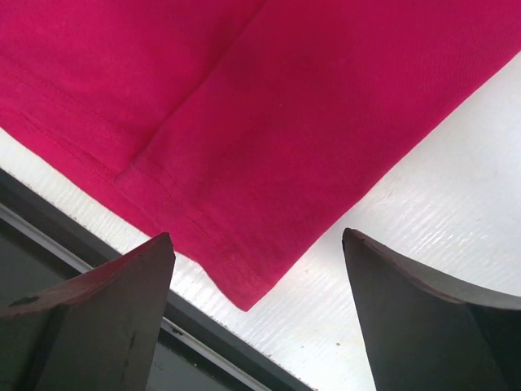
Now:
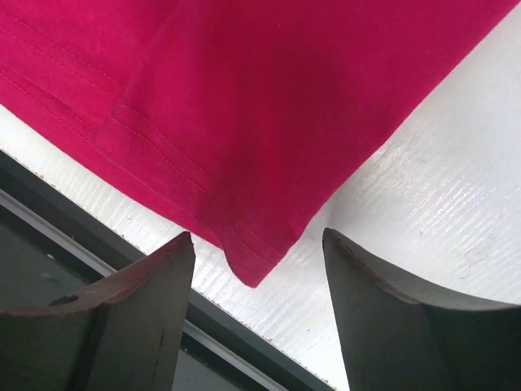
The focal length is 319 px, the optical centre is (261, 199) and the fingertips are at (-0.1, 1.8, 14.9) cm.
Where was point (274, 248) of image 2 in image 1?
[263, 279]
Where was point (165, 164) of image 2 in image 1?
[171, 204]
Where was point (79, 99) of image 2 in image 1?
[110, 156]
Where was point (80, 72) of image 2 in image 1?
[114, 136]
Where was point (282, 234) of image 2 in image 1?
[271, 267]
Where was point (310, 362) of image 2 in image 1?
[303, 373]
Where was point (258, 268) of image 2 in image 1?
[249, 295]
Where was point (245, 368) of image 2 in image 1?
[247, 381]
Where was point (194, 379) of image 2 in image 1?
[199, 389]
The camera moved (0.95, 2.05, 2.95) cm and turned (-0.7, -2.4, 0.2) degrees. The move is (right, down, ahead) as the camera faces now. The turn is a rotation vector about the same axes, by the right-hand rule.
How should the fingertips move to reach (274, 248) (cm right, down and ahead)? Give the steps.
Same point in image 1: (263, 279)
Lens distortion: small
Corrected for the turn = (263, 279) rotated by (0.7, 2.4, -0.2) degrees = (277, 275)
Shift in y = 275 − 248 = 27 px
Pixels from centre = 275 − 199 = 76 px
Depth = (focal length × move down − pixels from centre × move ahead) ÷ shift = (319 × 2.05 − 76 × 2.95) ÷ 27 = (653.95 − 224.2) ÷ 27 = 429.75 ÷ 27 = 15.9 cm
Right of the camera = (x − centre x) × depth ÷ focal length = (274 − 261) × 15.9 ÷ 319 = 0.6 cm
Down from the camera = (y − centre y) × depth ÷ focal length = (248 − 199) × 15.9 ÷ 319 = 2.4 cm
From the fingertips = (right, down, depth) − fingertips = (0.6, 2.4, 15.9) − (-0.1, 1.8, 14.9) = (0.7, 0.6, 1.0) cm
If I closed now, would that point be between the fingertips? maybe
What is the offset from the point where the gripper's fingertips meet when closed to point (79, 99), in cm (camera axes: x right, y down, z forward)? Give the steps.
Same point in image 1: (110, 156)
Lens distortion: small
Corrected for the turn = (110, 156) rotated by (0.7, 2.4, -0.2) degrees = (126, 153)
Shift in y = 153 − 99 = 54 px
Pixels from centre = 153 − 199 = -46 px
Depth = (focal length × move down − pixels from centre × move ahead) ÷ shift = (319 × 2.05 − (-46) × 2.95) ÷ 54 = (653.95 − (-135.7)) ÷ 54 = 789.65 ÷ 54 = 14.6 cm
Right of the camera = (x − centre x) × depth ÷ focal length = (79 − 261) × 14.6 ÷ 319 = -8.3 cm
Down from the camera = (y − centre y) × depth ÷ focal length = (99 − 199) × 14.6 ÷ 319 = -4.6 cm
From the fingertips = (right, down, depth) − fingertips = (-8.3, -4.6, 14.6) − (-0.1, 1.8, 14.9) = (-8.2, -6.4, -0.3) cm
If I closed now, would that point be between the fingertips? no
